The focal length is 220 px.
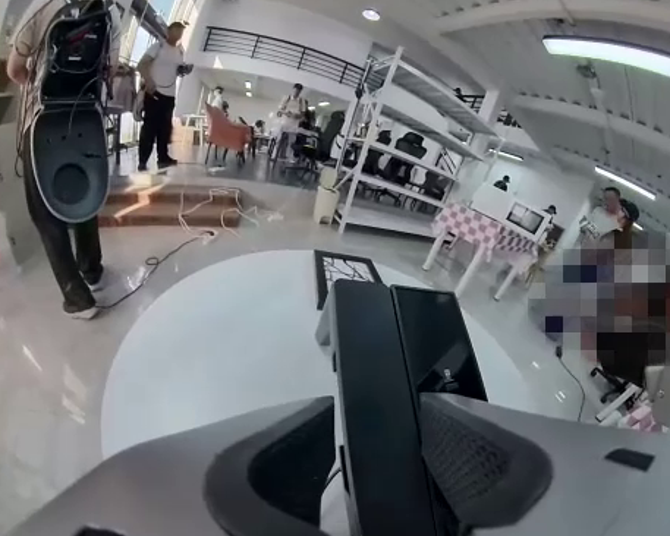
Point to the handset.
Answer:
(376, 425)

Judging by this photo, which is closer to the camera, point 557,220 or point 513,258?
point 513,258

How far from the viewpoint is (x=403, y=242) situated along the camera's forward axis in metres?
2.778

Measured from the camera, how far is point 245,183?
2.382 metres

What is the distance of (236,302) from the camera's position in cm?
27.4

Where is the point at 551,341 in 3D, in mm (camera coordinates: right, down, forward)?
(2353, 777, 1628)

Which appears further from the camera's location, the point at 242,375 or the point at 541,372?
the point at 541,372

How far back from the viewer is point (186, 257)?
1.438 metres

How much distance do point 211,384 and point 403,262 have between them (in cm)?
222.2

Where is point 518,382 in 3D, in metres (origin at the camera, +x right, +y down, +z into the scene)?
(0.274, 0.174, 0.237)

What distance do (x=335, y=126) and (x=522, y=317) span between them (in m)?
3.647

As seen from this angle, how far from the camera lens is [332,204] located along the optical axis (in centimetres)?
251.5

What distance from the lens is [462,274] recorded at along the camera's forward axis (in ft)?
7.965

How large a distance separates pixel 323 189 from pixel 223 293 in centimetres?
235.3

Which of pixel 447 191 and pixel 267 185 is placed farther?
pixel 447 191

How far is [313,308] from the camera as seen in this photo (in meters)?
0.294

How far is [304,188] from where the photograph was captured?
8.901 ft

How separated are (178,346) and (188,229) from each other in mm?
1924
